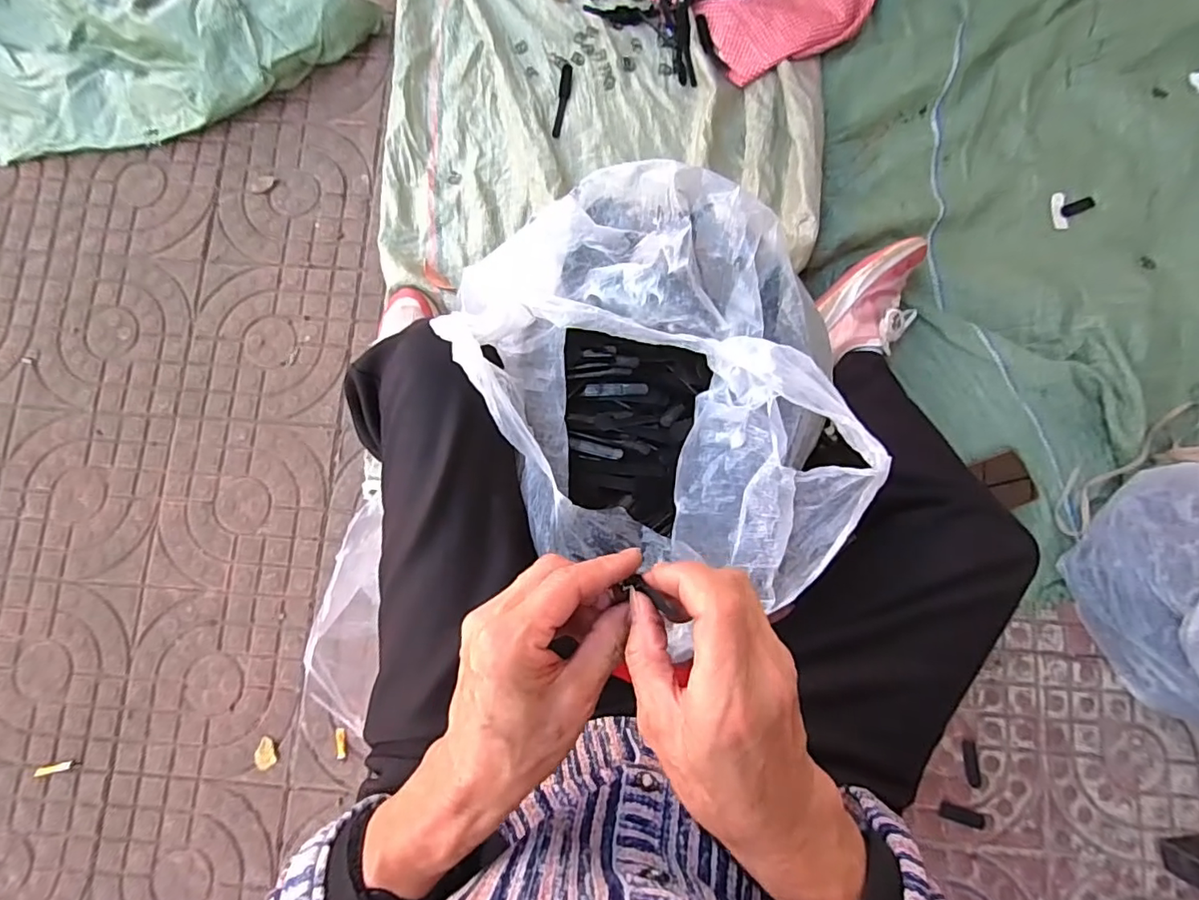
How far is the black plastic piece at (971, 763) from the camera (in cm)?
72.1
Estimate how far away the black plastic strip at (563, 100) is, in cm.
87.2
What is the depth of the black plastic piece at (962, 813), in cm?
71.8
